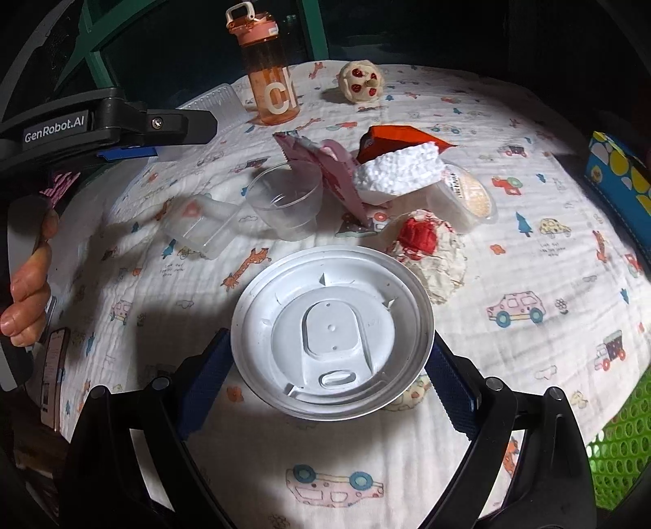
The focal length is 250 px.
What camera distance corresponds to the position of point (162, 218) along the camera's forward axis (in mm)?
284

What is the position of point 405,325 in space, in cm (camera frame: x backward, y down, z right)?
(-11.1, 2.9, 3.7)

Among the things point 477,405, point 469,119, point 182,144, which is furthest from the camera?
point 469,119

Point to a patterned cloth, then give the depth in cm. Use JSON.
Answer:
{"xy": [529, 252], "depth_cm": 16.7}

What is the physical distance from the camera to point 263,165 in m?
0.303

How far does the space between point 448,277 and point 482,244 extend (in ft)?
0.253

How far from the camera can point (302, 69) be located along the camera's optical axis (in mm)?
471

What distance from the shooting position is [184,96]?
0.506 metres

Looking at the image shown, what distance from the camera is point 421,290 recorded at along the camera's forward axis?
11.5 centimetres

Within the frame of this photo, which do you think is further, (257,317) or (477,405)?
(257,317)

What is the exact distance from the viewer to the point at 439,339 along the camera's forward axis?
9.9 cm

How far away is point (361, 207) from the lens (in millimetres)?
193

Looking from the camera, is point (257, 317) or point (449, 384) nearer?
point (449, 384)

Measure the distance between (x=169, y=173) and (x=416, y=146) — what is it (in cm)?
42.4

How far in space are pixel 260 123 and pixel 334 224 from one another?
31.9 centimetres

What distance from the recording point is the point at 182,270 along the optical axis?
0.721ft

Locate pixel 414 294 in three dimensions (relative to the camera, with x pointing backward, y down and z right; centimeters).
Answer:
(-11.6, 1.6, 4.2)

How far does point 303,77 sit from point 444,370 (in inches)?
25.36

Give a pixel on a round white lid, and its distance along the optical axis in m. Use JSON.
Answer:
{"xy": [332, 330], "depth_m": 0.113}
